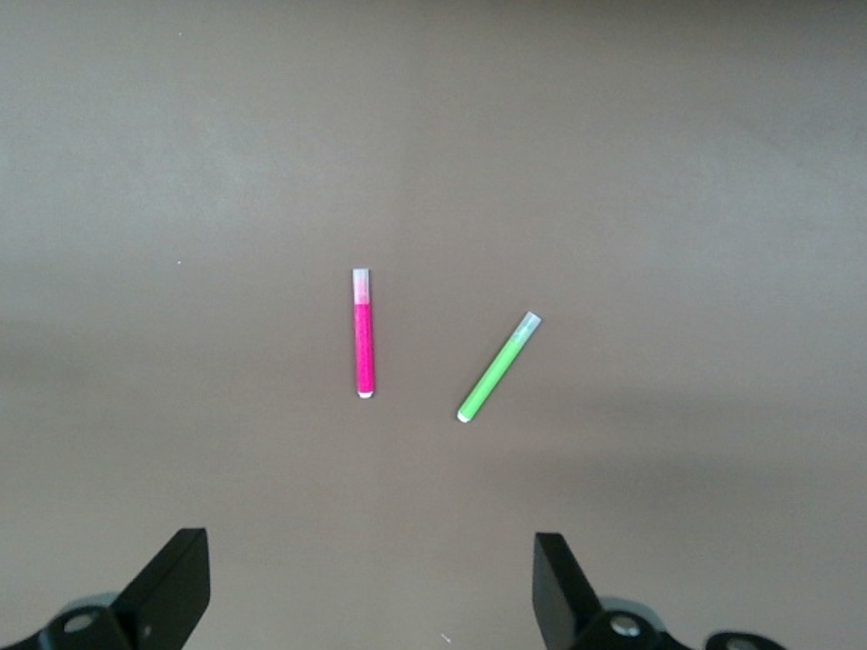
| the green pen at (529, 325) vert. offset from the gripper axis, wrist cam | up 3.4 centimeters |
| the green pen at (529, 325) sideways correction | right 13.2 centimeters |
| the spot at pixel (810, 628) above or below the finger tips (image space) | below |
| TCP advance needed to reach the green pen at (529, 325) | 40.2 centimeters |
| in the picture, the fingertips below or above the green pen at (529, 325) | below |
